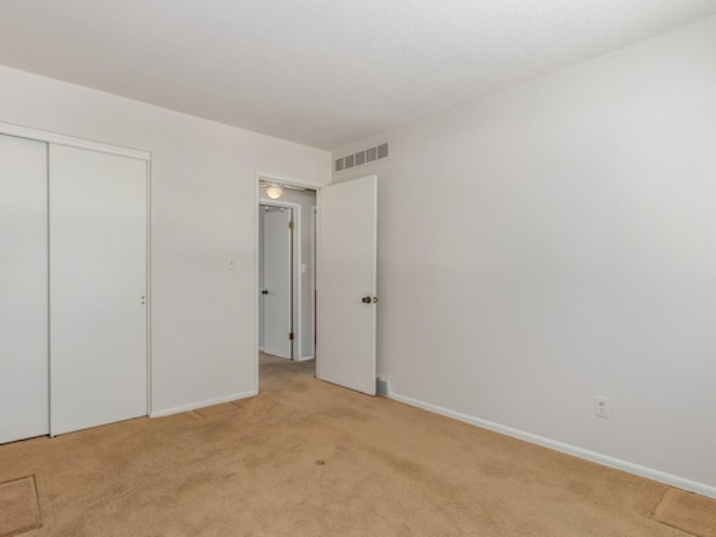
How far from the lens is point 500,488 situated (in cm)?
228

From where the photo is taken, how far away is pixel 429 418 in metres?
3.34

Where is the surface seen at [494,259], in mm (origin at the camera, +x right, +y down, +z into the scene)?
(993, -63, 3138)

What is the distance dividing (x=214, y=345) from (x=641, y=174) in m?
3.30

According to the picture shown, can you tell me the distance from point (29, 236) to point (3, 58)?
111 centimetres

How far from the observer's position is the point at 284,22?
2194 millimetres

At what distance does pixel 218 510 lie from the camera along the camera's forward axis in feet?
6.49

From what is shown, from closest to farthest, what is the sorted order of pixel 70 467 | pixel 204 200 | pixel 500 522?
1. pixel 500 522
2. pixel 70 467
3. pixel 204 200

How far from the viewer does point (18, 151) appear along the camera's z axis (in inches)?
106

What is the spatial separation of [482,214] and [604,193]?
82 centimetres

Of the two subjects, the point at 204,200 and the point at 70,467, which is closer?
the point at 70,467

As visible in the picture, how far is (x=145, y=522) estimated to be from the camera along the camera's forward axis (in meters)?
1.87

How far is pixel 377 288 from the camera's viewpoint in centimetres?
398

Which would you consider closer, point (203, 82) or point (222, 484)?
point (222, 484)

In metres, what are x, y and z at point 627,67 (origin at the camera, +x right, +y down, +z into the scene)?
(1.56, -1.16, 2.54)

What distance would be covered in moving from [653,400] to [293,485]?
2056 mm

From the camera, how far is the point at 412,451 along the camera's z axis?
8.90 feet

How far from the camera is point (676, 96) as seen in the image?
2.38 m

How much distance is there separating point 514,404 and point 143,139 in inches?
135

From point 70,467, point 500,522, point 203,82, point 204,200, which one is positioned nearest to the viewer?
point 500,522

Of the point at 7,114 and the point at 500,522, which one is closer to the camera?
the point at 500,522

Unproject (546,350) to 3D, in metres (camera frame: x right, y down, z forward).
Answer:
(1.25, 0.54, 2.86)

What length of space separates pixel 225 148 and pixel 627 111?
298 cm
